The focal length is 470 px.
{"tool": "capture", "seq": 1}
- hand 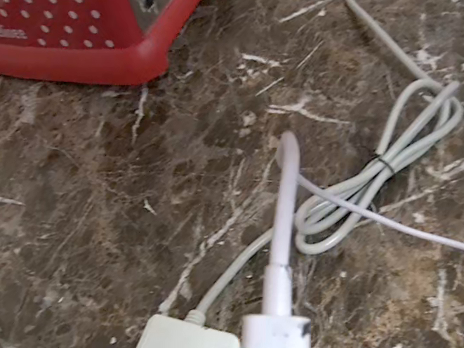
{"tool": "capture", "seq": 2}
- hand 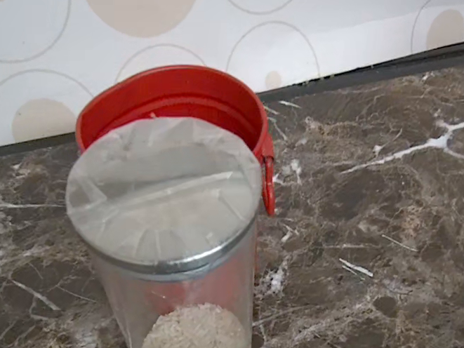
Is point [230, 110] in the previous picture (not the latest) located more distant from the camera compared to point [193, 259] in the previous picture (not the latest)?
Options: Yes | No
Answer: Yes
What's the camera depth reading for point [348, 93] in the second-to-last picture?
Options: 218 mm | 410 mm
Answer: 410 mm
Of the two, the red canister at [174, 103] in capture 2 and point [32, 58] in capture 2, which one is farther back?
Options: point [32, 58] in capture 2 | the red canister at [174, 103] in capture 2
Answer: point [32, 58] in capture 2
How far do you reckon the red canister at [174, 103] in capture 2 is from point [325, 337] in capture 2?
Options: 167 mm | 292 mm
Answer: 167 mm
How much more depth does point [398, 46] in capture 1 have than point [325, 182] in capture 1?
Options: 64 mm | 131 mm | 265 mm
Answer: 64 mm
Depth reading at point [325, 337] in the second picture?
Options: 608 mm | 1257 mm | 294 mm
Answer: 294 mm
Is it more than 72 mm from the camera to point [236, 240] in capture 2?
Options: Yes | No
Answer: Yes
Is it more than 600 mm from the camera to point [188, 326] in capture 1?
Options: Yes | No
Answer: No
